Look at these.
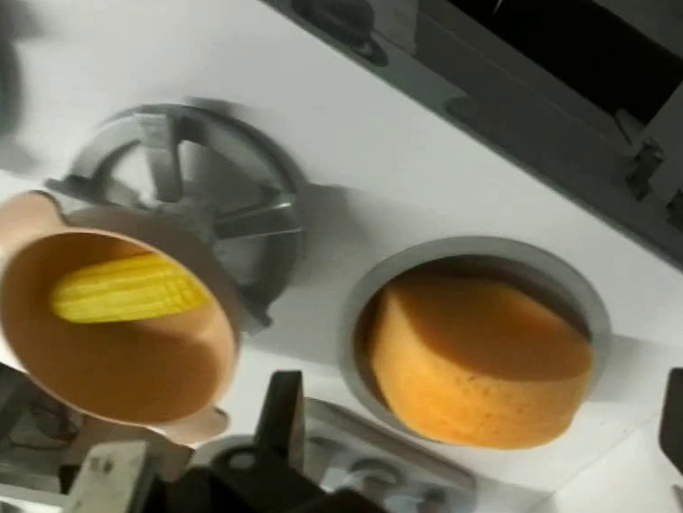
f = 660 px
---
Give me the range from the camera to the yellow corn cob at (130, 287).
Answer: 32.1 cm
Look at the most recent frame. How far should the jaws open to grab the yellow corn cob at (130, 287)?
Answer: 3.2 cm
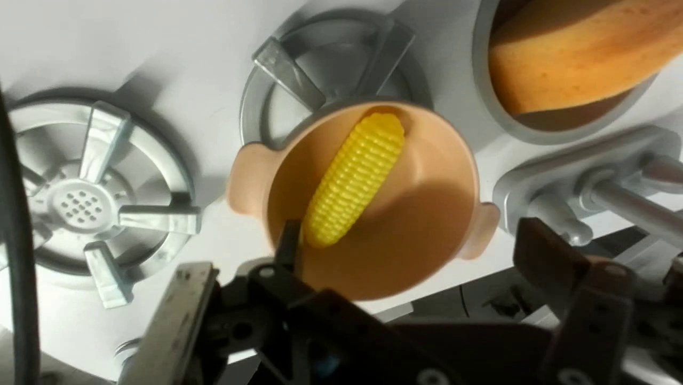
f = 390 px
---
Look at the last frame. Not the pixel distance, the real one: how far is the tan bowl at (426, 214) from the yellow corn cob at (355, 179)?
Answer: 5.9 cm
